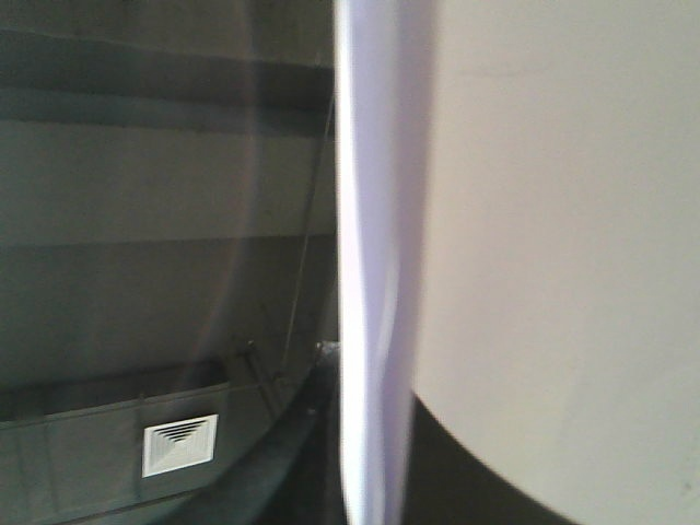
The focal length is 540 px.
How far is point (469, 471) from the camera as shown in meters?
0.070

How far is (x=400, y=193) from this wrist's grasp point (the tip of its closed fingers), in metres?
0.139

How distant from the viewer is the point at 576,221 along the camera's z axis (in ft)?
1.013

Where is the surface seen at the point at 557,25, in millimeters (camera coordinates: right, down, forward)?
(112, -119, 297)

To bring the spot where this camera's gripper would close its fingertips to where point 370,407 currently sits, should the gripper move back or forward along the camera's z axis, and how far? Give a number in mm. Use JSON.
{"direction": "back", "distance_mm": 33}

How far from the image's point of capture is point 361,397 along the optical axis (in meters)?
0.097

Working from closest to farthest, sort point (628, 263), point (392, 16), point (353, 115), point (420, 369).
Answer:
1. point (353, 115)
2. point (392, 16)
3. point (628, 263)
4. point (420, 369)

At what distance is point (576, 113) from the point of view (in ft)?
0.980

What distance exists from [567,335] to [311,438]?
279 millimetres

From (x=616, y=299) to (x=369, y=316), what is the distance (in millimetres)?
233

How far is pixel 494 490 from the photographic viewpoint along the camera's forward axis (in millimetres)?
65

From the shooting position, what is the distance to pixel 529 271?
0.331 m

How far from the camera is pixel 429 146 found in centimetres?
37.7

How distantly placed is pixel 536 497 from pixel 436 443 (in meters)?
0.227

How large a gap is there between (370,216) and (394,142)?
0.134 feet

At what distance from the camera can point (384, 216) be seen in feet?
0.631

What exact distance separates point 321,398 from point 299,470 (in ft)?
0.068

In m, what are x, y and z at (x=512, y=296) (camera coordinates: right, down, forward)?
(0.101, 0.033, 0.341)

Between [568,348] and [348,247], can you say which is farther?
[568,348]

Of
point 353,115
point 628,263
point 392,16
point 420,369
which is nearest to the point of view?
point 353,115

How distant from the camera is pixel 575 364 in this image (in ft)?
1.059

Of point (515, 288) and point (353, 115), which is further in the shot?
point (515, 288)

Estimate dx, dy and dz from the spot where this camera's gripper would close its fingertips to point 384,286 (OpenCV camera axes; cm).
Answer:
(1.1, -1.6, 5.9)

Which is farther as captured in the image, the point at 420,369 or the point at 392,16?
the point at 420,369

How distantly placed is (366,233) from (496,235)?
6.94 inches

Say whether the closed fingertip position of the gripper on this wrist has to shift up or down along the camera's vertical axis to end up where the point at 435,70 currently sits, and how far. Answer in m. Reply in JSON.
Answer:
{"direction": "up", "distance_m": 0.147}

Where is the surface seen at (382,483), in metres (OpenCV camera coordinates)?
(0.004, 0.029, 0.067)
